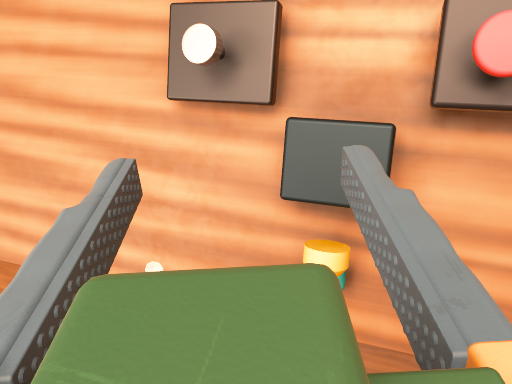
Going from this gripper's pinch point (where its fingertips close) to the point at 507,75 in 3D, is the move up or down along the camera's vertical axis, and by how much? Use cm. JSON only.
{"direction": "up", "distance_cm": 7.5}

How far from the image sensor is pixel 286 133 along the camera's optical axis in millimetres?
395

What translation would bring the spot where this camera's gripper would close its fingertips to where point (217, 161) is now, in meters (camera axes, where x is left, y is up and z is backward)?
(0.037, 0.026, -0.303)

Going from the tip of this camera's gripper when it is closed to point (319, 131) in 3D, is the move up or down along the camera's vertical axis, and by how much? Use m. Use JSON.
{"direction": "up", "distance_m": 0.047}

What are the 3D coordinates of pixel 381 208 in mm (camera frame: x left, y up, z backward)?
(-36, -5, -122)

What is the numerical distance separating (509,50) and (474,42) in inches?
0.93

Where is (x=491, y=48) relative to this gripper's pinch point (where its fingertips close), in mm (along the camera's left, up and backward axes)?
(-175, 94, -131)

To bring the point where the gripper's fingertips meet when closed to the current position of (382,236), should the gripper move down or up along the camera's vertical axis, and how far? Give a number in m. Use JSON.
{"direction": "down", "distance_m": 0.021}

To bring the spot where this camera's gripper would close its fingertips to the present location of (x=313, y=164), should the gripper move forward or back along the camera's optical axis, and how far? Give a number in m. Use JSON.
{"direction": "forward", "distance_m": 0.221}

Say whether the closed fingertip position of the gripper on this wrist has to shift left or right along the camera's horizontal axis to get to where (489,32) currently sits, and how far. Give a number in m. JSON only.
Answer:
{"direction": "right", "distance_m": 0.173}

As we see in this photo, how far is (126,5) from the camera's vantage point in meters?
0.484

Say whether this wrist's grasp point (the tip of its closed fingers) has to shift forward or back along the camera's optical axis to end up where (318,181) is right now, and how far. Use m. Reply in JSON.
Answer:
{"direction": "forward", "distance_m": 0.222}

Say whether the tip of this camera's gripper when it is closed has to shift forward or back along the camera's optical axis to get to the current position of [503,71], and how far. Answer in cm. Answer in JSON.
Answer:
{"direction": "forward", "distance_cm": 13.1}

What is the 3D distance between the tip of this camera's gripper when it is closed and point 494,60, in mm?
236

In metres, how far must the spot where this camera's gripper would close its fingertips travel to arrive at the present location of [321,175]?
0.230

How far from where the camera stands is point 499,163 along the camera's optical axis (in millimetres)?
378

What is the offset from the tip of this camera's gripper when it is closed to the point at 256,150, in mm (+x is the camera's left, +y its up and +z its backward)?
(-7, 36, -286)

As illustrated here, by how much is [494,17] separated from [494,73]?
3.9 cm

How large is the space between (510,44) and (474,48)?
23 mm

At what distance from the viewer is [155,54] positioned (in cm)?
48.0
